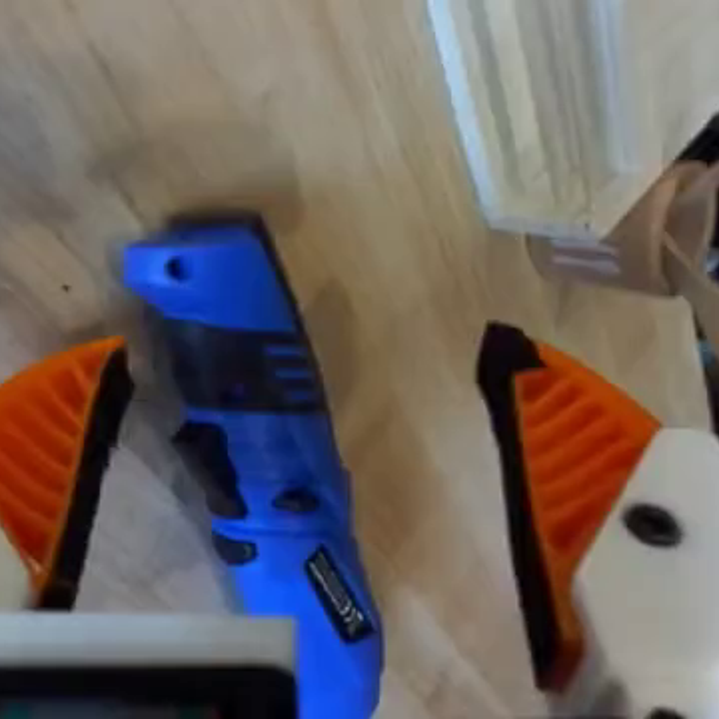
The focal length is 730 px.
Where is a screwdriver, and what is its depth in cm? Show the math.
Position in the image: (244, 460)
Edge pixels: (206, 490), (336, 450)
Size in the image = √((336 − 206)² + (490 − 450)²) = 136 px
True size ≈ 4.4 cm
Distance from the camera = focal length × true size / size in the image = 730 × 4.4 / 136 = 23.6 cm
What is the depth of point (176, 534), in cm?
26.4
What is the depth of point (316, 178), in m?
0.28
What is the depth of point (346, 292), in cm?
30.1
